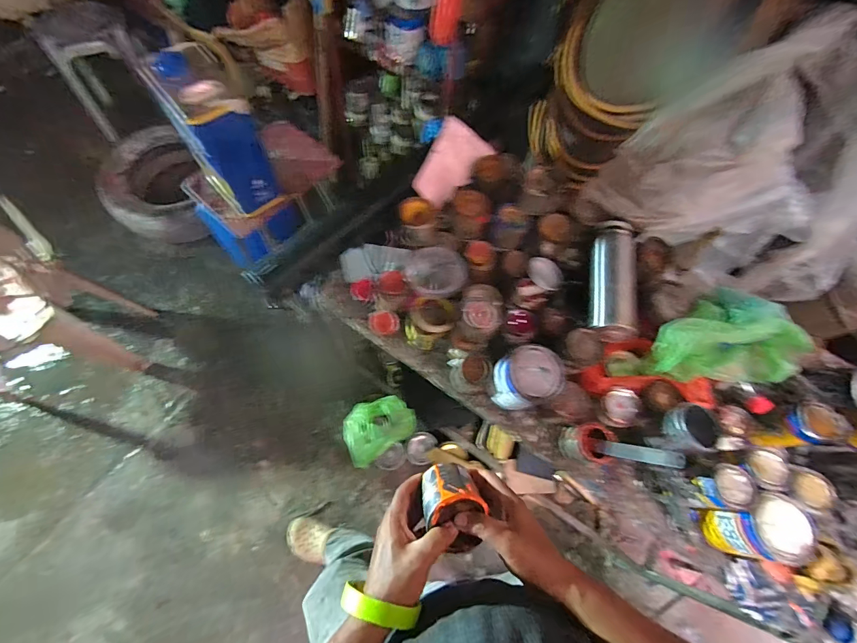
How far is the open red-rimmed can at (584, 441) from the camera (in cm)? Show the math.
Edge pixels: (558, 440), (617, 440)
True span ≈ 11.3 cm
Span in pixels = 617 − 558 = 59 px
Focal length ≈ 370 px
Depth = focal length × true span / span in pixels = 370 × 11.3 / 59 = 70.9 cm
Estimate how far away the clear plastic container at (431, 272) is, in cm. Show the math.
Edge pixels: (402, 270), (468, 270)
True span ≈ 13.6 cm
Span in pixels = 468 − 402 = 66 px
Depth = focal length × true span / span in pixels = 370 × 13.6 / 66 = 76.2 cm
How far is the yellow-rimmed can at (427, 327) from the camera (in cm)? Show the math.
Edge pixels: (404, 320), (457, 319)
True span ≈ 11.0 cm
Span in pixels = √((457 − 404)² + (320 − 319)²) = 53 px
Depth = focal length × true span / span in pixels = 370 × 11.0 / 53 = 76.8 cm
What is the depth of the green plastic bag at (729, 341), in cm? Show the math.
Edge pixels: (653, 343), (815, 350)
True span ≈ 30.4 cm
Span in pixels = √((815 − 653)² + (350 − 343)²) = 162 px
Depth = focal length × true span / span in pixels = 370 × 30.4 / 162 = 69.4 cm
